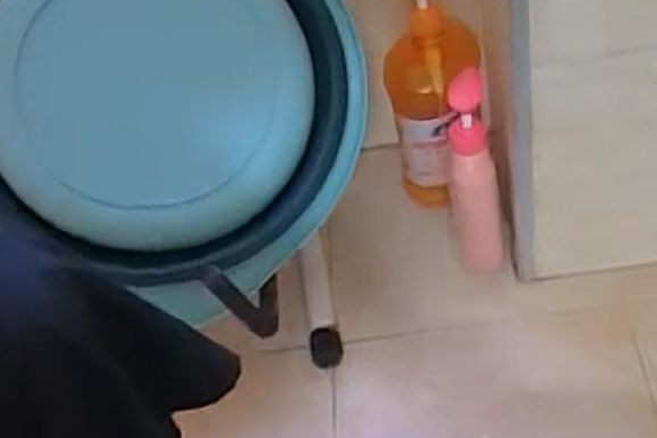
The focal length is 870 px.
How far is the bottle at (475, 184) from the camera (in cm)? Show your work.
Edges: (458, 74), (484, 274)
Actual size ~ 20.3 cm
Size in the image = sqrt((484 - 458)**2 + (274 - 74)**2) = 202 px
Depth = focal length * actual size / size in the image = 870 * 20.3 / 202 = 87.4 cm
